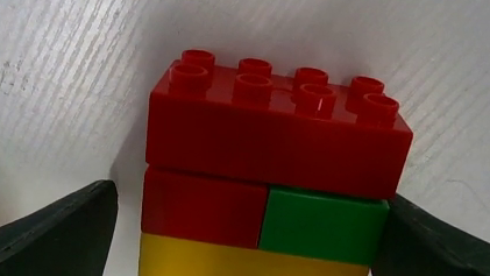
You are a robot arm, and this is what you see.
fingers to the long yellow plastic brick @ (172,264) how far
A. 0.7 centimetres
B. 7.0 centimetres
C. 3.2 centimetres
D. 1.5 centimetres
C

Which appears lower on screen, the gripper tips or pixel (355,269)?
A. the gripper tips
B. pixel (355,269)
B

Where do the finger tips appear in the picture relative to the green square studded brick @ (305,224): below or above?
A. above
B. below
A

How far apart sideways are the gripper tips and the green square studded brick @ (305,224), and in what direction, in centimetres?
2.0 centimetres to the right

